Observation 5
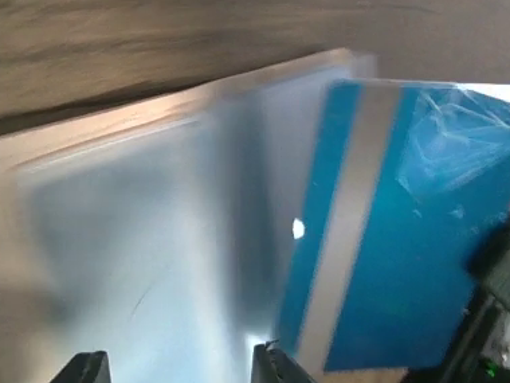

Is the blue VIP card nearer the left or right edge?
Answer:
Right.
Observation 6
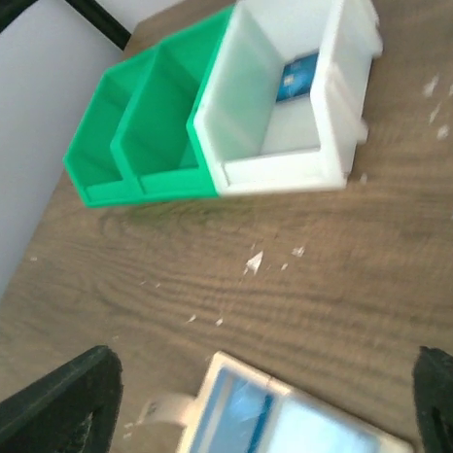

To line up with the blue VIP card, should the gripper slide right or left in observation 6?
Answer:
Right.
